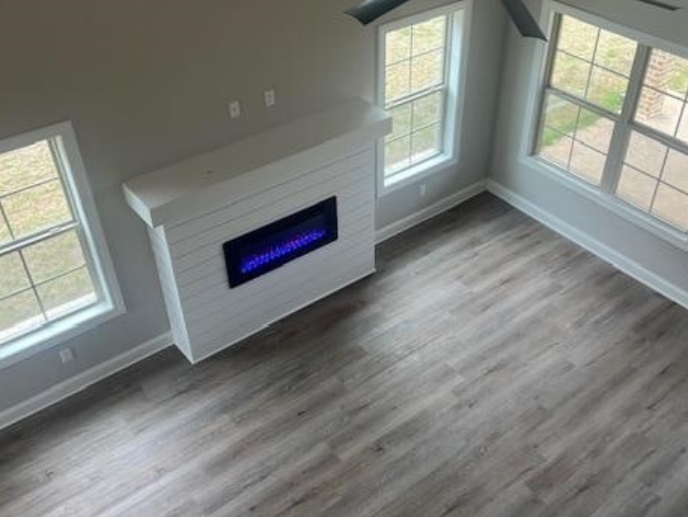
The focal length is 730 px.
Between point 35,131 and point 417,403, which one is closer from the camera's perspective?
point 35,131

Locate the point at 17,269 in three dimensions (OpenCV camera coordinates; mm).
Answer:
(-2145, 70, 4897)

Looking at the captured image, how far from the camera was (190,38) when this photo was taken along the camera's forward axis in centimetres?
477

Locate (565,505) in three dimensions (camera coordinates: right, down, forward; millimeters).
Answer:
(1422, 1587, 4648)

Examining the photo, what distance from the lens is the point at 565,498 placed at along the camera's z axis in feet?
15.4

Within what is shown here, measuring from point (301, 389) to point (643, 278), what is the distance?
3146 mm

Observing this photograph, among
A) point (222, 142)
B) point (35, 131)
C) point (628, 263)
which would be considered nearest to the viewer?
point (35, 131)

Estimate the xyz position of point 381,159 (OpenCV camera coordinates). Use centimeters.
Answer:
(33, -86, 635)

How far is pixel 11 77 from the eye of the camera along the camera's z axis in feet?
13.8

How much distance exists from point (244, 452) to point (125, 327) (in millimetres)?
1347

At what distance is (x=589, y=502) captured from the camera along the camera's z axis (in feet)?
15.3

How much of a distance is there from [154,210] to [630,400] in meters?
3.61

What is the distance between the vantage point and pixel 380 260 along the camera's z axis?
666 centimetres

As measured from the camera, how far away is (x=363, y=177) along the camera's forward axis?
5926 mm

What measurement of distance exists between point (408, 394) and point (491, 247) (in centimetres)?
194

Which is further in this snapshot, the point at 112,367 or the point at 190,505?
the point at 112,367

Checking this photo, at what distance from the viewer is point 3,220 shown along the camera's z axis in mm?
4668

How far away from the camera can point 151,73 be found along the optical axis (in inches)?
186

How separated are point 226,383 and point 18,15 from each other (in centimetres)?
284

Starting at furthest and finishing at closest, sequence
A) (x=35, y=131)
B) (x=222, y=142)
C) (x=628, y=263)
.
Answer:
(x=628, y=263)
(x=222, y=142)
(x=35, y=131)

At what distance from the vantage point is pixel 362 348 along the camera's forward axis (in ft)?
19.0

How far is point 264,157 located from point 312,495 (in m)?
2.35
